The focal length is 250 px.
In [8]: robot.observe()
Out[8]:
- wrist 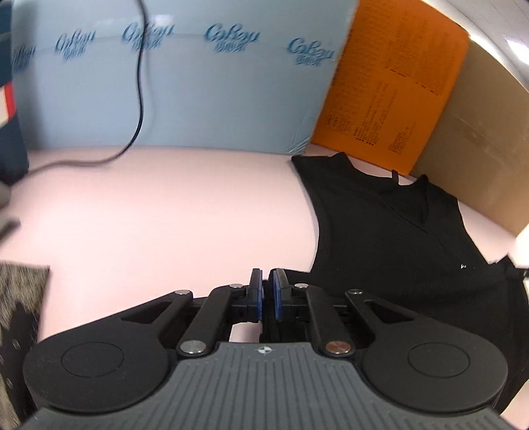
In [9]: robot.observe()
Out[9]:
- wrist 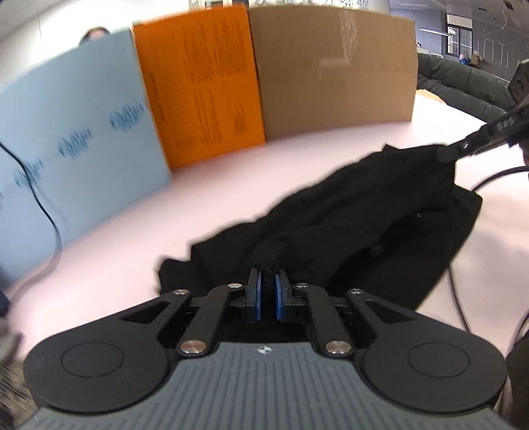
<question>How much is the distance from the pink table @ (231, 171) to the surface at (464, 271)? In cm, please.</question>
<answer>About 38.0 cm</answer>
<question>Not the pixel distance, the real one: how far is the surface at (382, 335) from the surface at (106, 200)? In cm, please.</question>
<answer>About 40.9 cm</answer>
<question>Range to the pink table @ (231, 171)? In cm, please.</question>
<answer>About 42.0 cm</answer>
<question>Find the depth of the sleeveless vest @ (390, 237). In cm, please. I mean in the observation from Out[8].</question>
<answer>About 25.3 cm</answer>
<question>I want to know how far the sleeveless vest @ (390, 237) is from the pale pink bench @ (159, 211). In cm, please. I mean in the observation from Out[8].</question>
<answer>About 24.6 cm</answer>
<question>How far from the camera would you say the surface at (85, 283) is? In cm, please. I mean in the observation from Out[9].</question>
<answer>About 25.8 cm</answer>
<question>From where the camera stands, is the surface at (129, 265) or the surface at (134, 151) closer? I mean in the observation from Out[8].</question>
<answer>The surface at (129, 265)</answer>
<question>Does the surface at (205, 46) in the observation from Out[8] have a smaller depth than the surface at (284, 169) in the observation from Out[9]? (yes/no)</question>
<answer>Yes</answer>
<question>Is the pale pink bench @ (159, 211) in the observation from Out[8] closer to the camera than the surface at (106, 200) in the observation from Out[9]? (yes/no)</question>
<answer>Yes</answer>
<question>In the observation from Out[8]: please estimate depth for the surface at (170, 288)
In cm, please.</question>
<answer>About 17.1 cm</answer>
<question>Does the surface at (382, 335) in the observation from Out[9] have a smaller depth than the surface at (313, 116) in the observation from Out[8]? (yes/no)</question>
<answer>Yes</answer>
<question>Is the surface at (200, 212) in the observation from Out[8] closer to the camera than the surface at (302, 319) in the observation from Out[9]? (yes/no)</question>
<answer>No</answer>
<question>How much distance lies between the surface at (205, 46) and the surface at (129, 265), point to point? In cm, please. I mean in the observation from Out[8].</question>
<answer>About 21.6 cm</answer>
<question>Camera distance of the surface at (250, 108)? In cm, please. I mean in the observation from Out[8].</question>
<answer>About 26.1 cm</answer>
